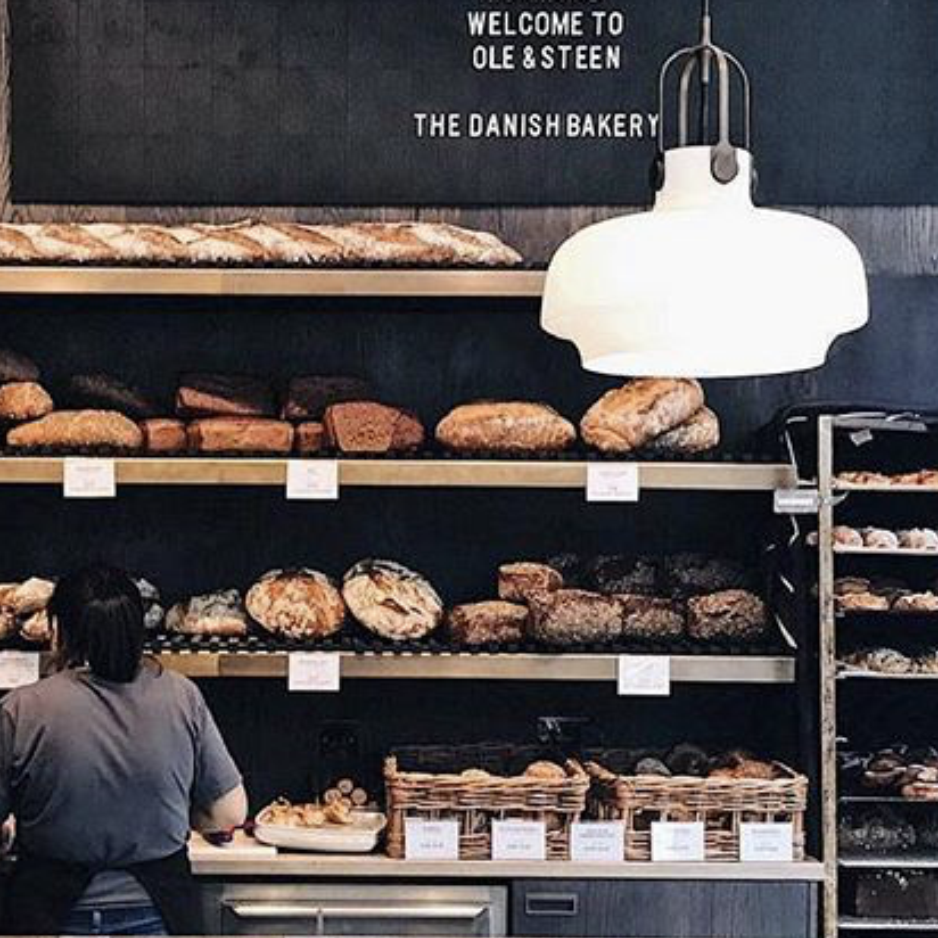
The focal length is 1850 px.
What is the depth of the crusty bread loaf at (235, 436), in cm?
405.5
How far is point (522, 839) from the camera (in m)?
3.850
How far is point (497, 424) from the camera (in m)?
4.055
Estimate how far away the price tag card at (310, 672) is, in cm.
391.8
